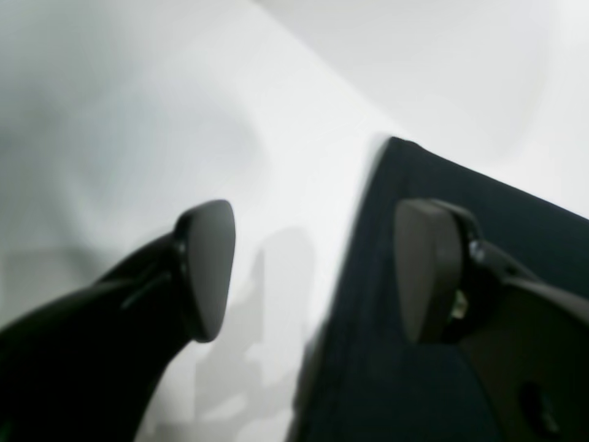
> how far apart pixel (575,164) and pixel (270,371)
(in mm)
226 millimeters
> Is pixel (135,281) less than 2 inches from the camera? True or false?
false
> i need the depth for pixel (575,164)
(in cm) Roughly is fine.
20 centimeters
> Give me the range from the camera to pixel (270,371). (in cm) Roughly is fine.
18 centimeters
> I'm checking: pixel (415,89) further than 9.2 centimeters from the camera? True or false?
true
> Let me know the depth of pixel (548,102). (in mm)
204 millimeters
